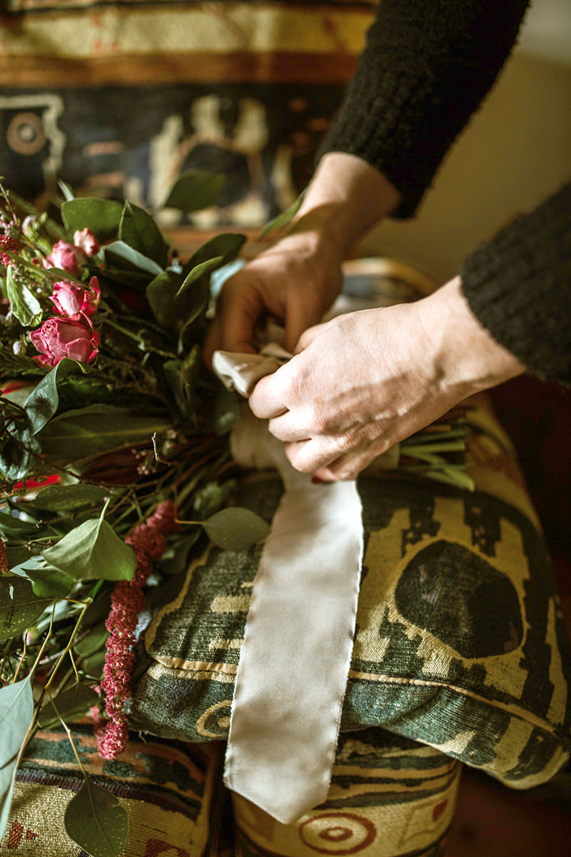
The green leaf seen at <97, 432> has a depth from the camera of 37.5 centimetres.
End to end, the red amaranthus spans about 15.0 centimetres.
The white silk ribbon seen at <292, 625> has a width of 6.2 centimetres.
